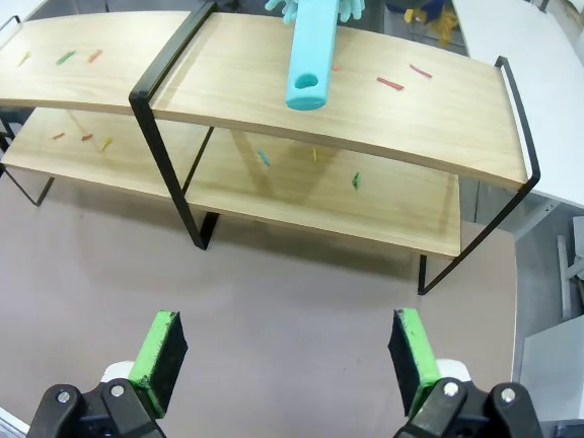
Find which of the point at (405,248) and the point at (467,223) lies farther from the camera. The point at (467,223) is further.
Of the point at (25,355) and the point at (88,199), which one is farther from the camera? The farther one is the point at (88,199).
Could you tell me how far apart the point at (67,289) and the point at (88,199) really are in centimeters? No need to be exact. It's about 20 centimetres.
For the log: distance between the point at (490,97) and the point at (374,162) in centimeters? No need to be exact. Roughly 21 centimetres in a straight line.
